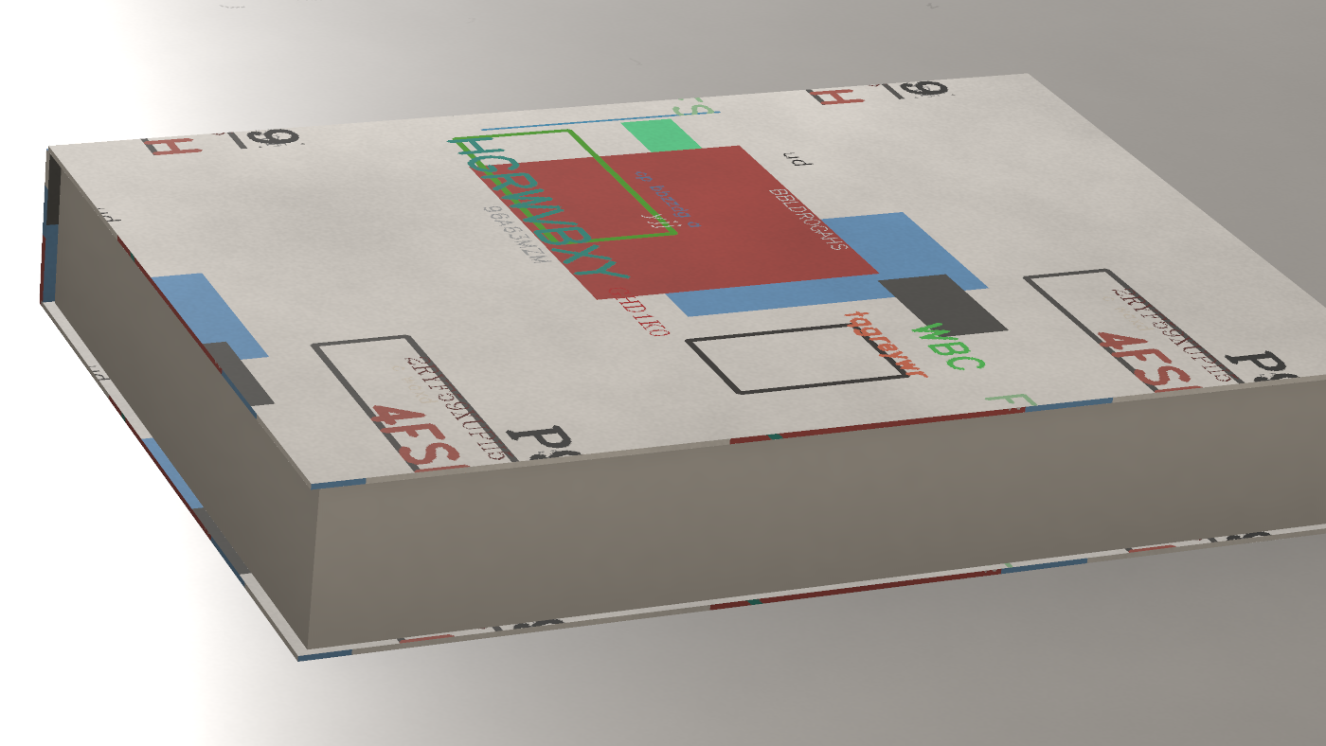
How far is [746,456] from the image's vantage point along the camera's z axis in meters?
0.711

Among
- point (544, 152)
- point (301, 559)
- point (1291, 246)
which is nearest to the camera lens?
point (301, 559)

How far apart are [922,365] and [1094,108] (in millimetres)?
207

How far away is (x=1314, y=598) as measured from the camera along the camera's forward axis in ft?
2.439

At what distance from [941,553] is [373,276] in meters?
0.103

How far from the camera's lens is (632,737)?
680 millimetres

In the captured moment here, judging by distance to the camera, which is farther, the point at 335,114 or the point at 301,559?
the point at 335,114

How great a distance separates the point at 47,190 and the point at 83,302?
0.021 m

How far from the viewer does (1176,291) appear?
0.775m

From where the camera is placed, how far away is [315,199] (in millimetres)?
774

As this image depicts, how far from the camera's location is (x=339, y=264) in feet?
2.462

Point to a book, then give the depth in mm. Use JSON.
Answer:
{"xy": [680, 354], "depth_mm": 732}

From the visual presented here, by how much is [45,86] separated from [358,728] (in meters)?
0.250

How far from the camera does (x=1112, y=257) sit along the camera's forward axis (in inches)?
30.92

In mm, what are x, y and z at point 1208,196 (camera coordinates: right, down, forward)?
(107, -35, 895)

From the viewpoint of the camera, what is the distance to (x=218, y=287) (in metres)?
0.737

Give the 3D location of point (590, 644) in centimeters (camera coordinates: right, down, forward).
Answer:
(-1.1, 4.2, 70.5)
